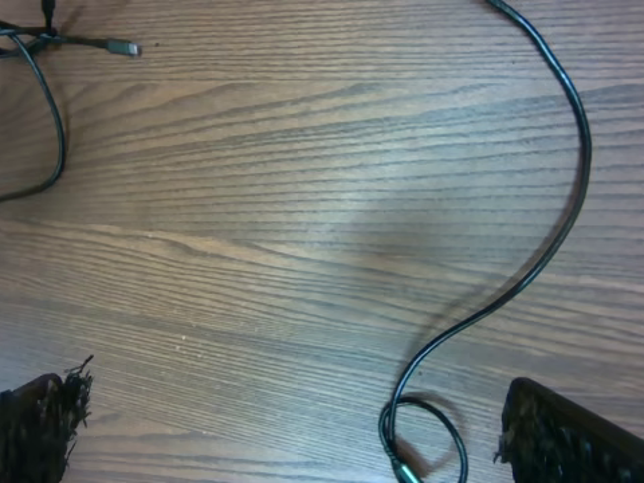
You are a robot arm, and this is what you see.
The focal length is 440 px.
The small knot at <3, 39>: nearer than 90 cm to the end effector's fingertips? Yes.
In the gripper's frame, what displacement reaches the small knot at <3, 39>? Left 26.4 cm, up 7.4 cm and forward 35.3 cm.
